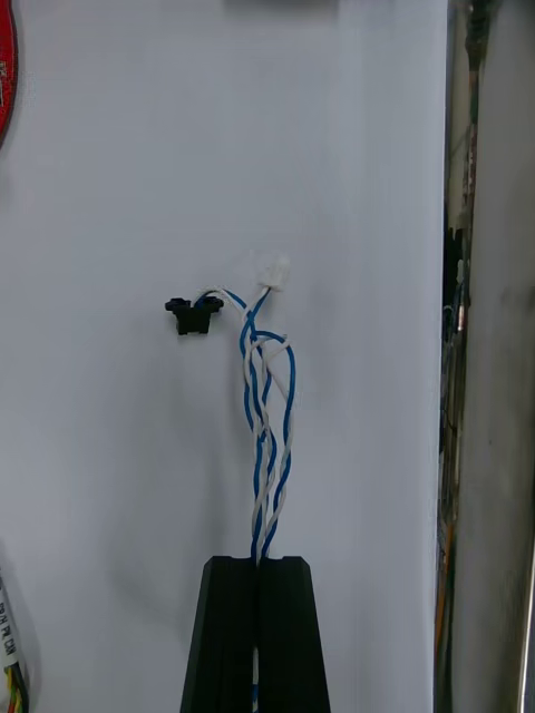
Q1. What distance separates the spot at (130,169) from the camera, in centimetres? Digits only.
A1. 11.8

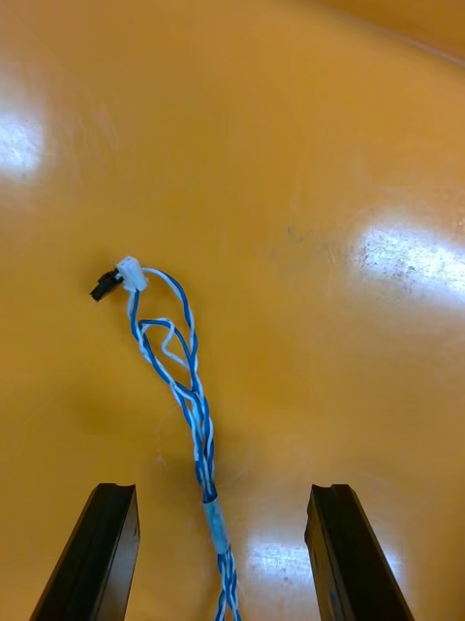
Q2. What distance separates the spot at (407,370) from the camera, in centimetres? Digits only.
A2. 12.5

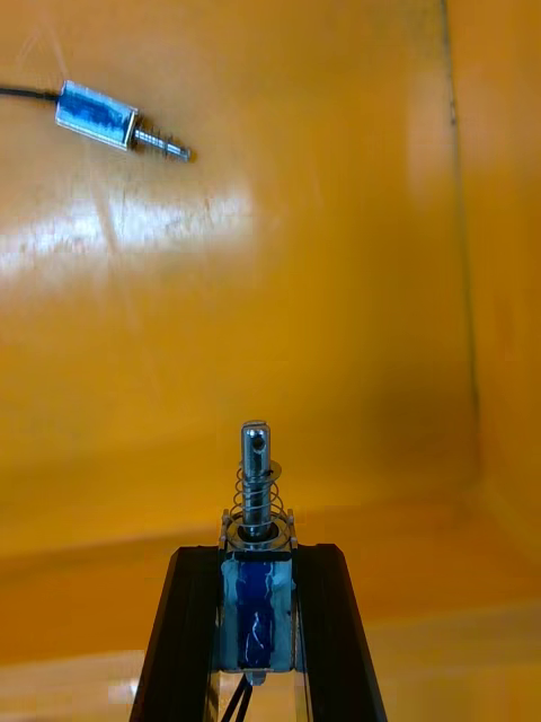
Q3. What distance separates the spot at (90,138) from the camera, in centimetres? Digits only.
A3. 18.7

